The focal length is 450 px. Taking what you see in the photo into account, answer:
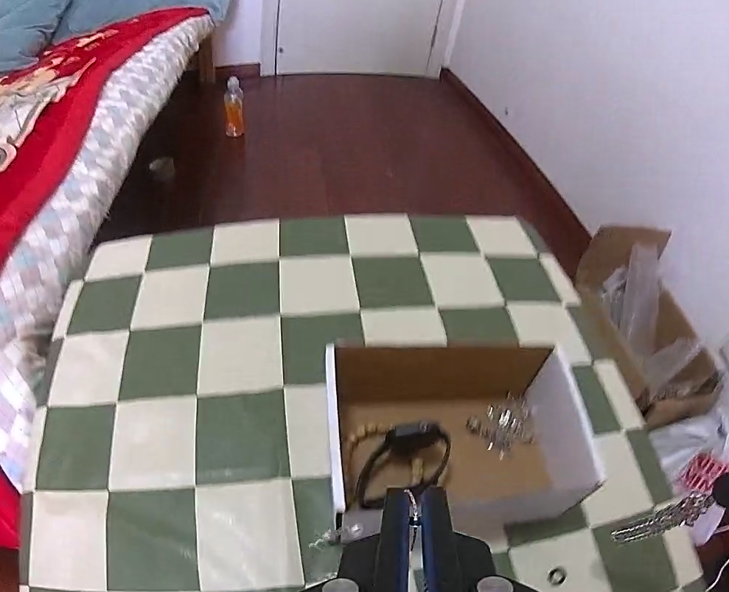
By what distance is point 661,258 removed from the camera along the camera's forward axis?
37.12 inches

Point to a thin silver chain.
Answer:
(414, 505)

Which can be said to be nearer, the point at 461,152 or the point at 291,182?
the point at 291,182

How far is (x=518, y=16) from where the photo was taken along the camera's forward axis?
4.891ft

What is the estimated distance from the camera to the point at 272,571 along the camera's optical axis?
262 mm

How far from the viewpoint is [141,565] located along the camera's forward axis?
0.252m

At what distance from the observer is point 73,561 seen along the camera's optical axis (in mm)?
243

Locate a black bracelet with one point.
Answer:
(405,453)

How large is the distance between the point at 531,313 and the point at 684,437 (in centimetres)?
52.2

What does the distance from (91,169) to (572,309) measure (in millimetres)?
718

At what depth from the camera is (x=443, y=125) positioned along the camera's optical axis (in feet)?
5.998

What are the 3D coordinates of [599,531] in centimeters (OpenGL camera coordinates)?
(18.9, -18.5, -29.2)

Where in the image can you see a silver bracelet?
[659, 521]

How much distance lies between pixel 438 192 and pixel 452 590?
4.720 ft

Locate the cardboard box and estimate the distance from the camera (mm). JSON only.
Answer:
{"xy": [452, 398], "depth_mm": 370}

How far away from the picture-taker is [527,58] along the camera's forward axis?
1481 millimetres

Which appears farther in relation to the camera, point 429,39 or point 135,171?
point 429,39

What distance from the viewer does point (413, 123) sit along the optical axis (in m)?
1.805

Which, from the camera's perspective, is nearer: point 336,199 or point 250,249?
point 250,249

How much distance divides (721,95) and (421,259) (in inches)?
33.33

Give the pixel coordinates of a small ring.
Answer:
[556, 575]

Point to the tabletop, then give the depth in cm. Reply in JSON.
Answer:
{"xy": [231, 354], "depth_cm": 38.6}

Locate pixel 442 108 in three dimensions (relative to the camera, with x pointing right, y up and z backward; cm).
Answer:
(33.9, 89.1, -197.4)
